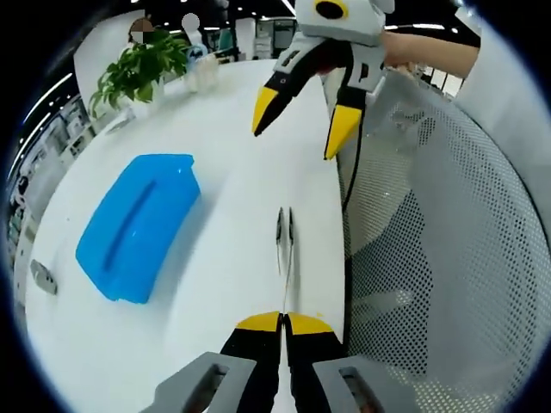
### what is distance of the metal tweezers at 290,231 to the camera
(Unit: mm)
181 millimeters

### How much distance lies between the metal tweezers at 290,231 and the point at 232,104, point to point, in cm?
39.4 centimeters

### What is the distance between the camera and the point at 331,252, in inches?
6.7 inches

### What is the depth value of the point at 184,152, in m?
0.263 meters

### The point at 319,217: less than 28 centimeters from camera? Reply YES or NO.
YES

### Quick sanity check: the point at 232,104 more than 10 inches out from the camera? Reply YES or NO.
YES

